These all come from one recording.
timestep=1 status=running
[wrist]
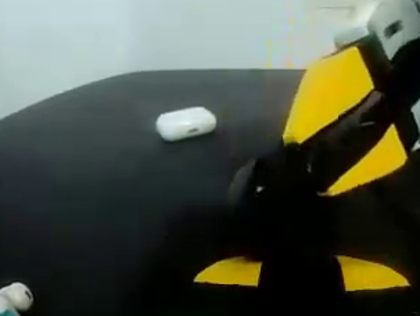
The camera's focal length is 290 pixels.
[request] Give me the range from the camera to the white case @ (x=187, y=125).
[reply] about 11 inches
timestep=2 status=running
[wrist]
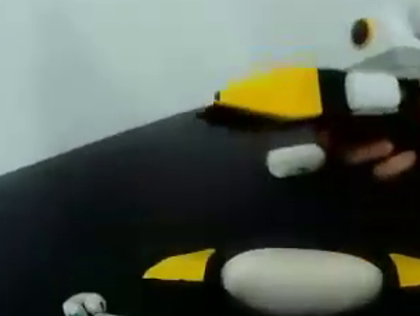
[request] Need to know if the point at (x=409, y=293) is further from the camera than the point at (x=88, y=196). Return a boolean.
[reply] false
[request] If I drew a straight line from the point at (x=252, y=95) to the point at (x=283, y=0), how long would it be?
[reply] about 27 inches
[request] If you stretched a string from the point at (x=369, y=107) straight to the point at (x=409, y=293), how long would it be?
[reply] about 4 inches
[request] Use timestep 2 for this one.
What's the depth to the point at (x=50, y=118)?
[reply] about 21 inches
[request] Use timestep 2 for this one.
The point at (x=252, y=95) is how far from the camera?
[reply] about 5 inches
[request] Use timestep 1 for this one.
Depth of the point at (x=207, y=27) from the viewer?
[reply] about 26 inches
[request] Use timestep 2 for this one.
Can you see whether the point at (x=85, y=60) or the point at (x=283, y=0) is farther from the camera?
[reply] the point at (x=283, y=0)
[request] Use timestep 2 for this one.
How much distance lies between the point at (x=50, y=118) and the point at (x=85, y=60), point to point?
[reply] about 5 inches
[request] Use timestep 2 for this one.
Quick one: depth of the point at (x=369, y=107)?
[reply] about 6 inches
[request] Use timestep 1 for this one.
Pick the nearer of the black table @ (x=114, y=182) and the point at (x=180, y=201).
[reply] the point at (x=180, y=201)
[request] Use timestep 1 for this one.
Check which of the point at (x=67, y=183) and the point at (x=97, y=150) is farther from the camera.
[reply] the point at (x=97, y=150)
